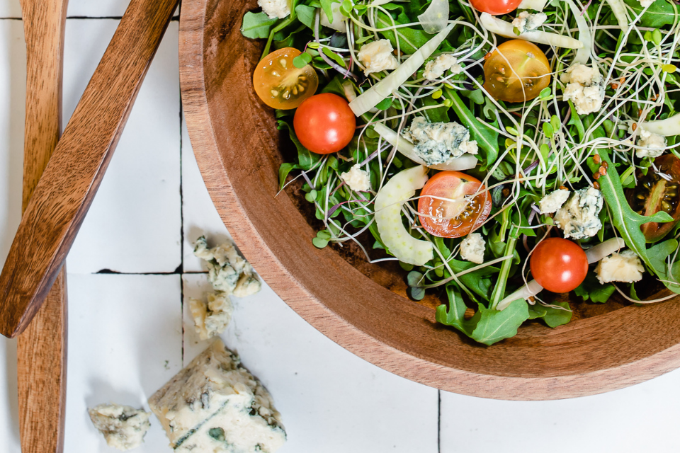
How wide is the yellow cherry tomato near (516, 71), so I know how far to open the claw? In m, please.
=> I'd say 0.025 m.
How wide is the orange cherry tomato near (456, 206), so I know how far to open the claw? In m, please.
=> I'd say 0.025 m.
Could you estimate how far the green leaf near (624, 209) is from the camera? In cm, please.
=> Estimated at 21.8 cm.
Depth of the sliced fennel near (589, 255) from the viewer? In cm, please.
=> Somewhere near 23.5 cm.
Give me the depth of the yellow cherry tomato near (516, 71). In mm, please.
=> The camera is 212 mm from the yellow cherry tomato near (516, 71).
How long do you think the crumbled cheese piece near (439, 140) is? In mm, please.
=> Roughly 28 mm.
